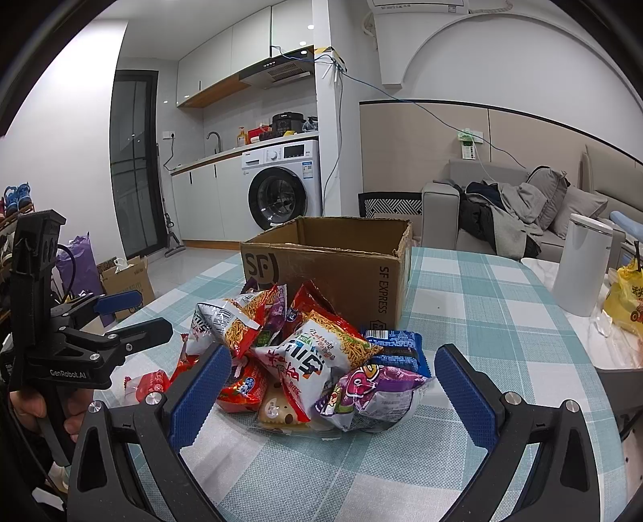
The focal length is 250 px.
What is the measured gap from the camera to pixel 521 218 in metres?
1.152

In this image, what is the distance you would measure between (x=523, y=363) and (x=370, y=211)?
213.9 centimetres

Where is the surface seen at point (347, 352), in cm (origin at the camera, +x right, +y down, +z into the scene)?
(1.2, 6.1, 19.4)

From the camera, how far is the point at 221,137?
2.371m

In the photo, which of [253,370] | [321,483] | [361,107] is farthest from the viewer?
[361,107]

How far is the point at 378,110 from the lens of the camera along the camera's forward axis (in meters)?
1.798

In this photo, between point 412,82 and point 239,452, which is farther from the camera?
point 412,82

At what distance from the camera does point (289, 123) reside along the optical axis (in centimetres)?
176.3

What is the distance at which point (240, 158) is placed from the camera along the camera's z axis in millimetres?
1871

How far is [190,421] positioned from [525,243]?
57.78 inches

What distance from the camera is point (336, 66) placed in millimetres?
1347

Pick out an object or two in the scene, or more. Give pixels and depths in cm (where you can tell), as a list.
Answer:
- yellow bag [627,297]
- noodle bag [317,357]: 18.1 cm
- purple packet [373,394]: 15.6 cm
- open cardboard box [333,261]: 27.1 cm
- white kettle [582,269]

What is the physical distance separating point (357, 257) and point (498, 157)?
2162mm

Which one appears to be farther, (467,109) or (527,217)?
(467,109)

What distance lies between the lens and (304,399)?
162 millimetres

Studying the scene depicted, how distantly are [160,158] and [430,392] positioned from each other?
3218mm

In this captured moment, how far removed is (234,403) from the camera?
17.9cm

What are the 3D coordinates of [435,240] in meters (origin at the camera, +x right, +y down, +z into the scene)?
(0.595, -0.213, 1.328)
